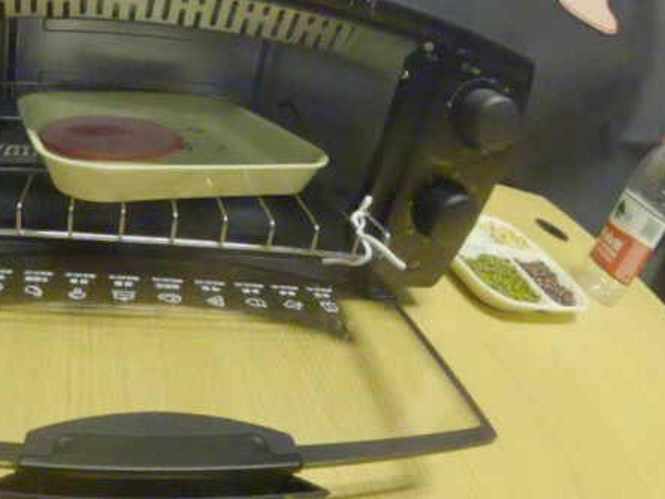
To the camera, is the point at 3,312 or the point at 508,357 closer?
the point at 3,312

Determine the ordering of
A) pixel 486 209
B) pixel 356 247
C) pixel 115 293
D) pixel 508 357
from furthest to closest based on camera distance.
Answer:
pixel 486 209
pixel 508 357
pixel 356 247
pixel 115 293

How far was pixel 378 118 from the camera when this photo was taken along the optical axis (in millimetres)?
264

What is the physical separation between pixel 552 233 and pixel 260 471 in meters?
0.614

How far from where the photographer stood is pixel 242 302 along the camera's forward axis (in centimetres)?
27.1

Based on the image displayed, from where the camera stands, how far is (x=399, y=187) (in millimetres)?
270

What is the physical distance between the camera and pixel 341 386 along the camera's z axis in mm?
243

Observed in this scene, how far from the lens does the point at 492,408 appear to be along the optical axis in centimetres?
27.4

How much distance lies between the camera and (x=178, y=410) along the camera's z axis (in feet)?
0.635

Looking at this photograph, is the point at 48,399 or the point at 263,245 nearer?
the point at 48,399

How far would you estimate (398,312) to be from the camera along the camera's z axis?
0.314 meters

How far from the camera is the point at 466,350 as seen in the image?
1.041 ft

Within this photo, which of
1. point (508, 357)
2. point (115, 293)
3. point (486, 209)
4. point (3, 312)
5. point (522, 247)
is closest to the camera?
point (3, 312)

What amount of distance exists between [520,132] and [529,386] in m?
0.185

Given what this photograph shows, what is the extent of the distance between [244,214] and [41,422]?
0.510ft

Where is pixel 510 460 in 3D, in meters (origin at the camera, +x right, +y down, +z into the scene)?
(0.115, 0.126, 0.240)

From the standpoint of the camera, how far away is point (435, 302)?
35.7 cm

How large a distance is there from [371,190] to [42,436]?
21.6 centimetres

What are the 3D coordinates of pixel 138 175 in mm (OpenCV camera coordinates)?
(-86, -40, 204)

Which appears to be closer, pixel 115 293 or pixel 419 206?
pixel 115 293

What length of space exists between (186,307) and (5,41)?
0.321 meters

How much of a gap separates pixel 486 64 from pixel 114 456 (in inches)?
10.62

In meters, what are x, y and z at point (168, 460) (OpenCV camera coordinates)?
(-0.047, 0.075, 0.128)
